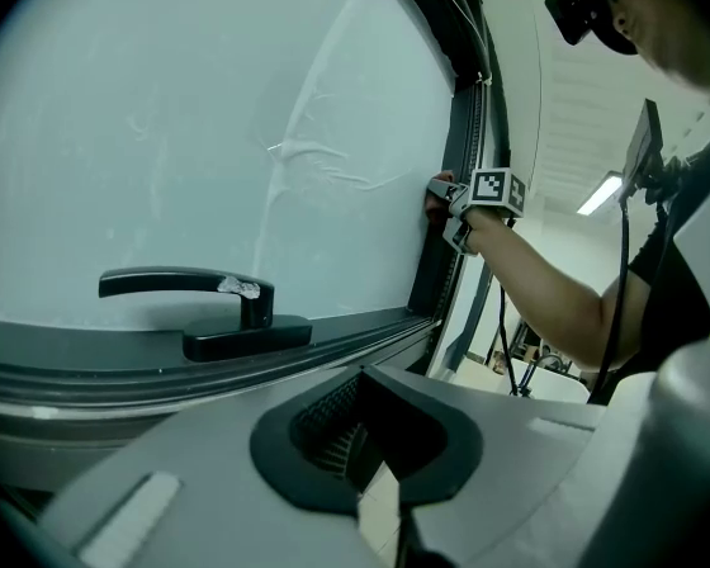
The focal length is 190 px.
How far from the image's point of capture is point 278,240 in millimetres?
192

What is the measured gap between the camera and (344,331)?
25.3 centimetres

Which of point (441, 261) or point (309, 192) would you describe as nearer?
point (309, 192)

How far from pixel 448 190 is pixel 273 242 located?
0.33 m

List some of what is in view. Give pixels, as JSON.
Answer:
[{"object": "black window handle", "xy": [190, 284]}]

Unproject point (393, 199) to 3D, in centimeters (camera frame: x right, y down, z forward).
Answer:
(6.8, -15.0, 31.7)

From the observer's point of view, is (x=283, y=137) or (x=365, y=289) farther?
(x=365, y=289)

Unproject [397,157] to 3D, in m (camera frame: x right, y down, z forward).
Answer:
(0.073, -0.221, 0.291)

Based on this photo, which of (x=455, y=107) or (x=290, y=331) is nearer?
(x=290, y=331)

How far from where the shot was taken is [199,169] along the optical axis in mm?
117

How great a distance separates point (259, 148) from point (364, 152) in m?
0.15

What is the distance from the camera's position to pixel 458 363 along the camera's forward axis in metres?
1.88

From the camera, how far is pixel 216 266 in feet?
0.50

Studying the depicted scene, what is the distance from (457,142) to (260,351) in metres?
0.61

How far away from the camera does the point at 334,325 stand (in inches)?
10.35

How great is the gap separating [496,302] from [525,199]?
2979 millimetres

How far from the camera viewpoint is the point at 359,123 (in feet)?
0.70

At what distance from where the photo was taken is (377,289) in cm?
36.2
